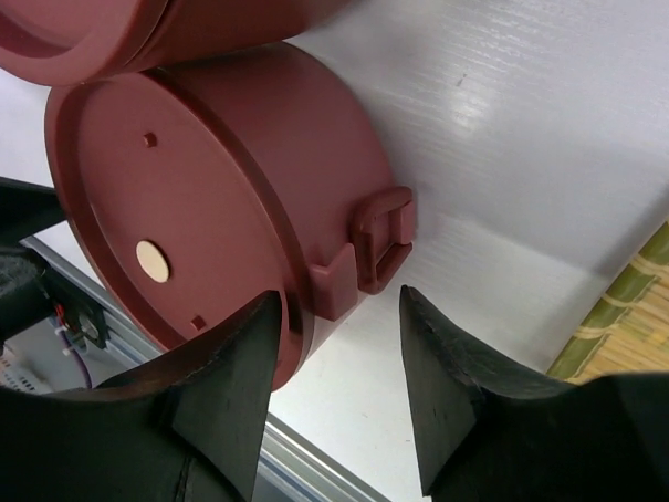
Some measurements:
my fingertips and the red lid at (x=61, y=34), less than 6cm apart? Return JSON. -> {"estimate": false}
